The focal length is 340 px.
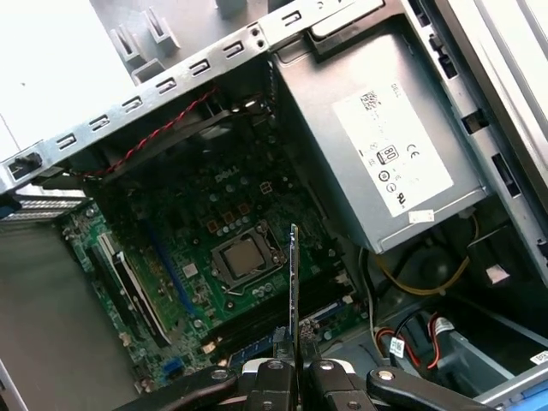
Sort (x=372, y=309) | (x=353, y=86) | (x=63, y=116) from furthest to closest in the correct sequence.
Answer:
1. (x=63, y=116)
2. (x=372, y=309)
3. (x=353, y=86)

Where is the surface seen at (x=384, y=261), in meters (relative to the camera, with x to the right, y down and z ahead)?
(0.118, 0.054, 0.359)

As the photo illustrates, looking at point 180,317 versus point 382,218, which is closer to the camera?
point 382,218

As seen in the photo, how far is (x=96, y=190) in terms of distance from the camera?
0.290 metres

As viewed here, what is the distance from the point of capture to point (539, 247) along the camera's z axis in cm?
19.6

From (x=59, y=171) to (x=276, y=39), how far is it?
15.7 cm

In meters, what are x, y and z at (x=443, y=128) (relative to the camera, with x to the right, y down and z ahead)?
(0.104, -0.050, 0.204)

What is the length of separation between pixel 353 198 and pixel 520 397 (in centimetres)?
15.7

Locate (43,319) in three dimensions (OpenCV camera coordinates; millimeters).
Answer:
(-191, 91, 280)

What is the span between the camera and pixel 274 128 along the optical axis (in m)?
0.349

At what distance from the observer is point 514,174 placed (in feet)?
0.638

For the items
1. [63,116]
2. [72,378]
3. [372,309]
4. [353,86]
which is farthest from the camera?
[63,116]

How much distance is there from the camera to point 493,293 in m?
0.303

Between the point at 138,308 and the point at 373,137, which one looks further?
the point at 138,308

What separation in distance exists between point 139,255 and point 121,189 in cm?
7.3

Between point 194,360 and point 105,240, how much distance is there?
15.5cm

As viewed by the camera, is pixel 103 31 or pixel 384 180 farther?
pixel 103 31

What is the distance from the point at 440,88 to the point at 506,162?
5.7 cm

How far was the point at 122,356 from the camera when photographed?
1.133 feet

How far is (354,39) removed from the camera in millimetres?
200

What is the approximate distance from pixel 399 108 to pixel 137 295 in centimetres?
24.5

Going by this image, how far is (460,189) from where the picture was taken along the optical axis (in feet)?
0.674

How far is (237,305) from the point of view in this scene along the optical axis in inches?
13.86
